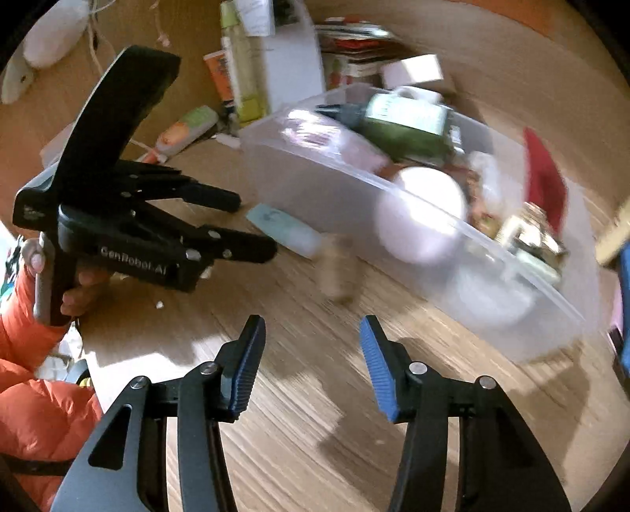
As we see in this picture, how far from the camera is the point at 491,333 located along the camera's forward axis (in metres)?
0.116

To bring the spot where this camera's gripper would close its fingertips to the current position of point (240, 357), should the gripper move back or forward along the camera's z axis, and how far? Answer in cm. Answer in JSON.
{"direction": "back", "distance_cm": 4.9}

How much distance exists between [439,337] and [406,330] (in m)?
0.023

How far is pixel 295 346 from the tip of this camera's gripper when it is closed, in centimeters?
2.1

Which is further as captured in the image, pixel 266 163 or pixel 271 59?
pixel 271 59

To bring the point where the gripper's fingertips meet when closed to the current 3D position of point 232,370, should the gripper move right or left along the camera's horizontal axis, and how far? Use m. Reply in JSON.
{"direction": "left", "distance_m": 0.028}

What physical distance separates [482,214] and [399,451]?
0.467 ft

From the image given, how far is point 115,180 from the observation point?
0.371 ft

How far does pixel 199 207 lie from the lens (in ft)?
0.742

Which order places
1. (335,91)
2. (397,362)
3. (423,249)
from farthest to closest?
(335,91)
(423,249)
(397,362)

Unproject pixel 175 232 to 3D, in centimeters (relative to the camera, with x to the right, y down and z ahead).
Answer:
(-6.7, -1.5, 10.6)

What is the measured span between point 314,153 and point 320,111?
0.169ft

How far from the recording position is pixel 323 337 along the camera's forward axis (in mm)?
142

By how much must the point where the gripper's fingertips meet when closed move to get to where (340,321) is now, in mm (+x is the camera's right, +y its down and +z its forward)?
(17, 0, 18)

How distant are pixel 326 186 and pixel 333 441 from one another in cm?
14.4

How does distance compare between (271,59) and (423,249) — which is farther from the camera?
(271,59)

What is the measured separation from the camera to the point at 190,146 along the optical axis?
321mm

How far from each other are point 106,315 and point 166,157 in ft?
0.838

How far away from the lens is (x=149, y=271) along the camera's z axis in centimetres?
8.8

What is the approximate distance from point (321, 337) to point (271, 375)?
3.8cm

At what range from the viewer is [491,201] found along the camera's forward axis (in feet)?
0.403

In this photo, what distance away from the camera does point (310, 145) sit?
127mm

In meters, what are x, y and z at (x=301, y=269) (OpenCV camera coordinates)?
(-0.007, 0.005, 0.172)

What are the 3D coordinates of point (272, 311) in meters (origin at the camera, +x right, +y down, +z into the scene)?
(-0.026, 0.032, 0.155)

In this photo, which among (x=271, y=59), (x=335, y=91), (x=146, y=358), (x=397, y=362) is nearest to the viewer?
(x=397, y=362)

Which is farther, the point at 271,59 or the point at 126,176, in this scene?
the point at 271,59

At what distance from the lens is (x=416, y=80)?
0.625ft
